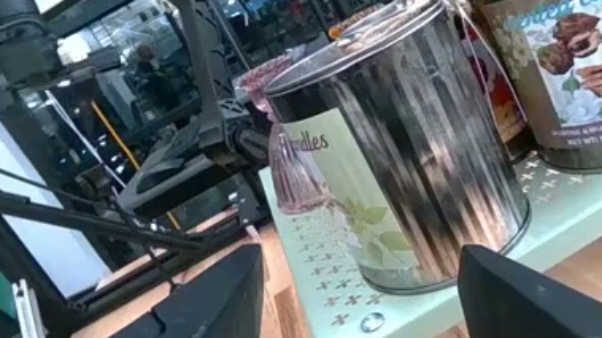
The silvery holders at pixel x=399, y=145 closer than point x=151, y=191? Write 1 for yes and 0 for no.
1
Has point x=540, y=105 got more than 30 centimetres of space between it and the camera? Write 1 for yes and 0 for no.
0
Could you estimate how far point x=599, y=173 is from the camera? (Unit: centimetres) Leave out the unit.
20.6
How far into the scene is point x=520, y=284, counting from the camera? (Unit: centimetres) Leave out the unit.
8.2
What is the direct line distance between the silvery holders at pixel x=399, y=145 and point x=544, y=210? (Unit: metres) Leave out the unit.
0.075
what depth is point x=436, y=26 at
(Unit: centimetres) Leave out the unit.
17.2
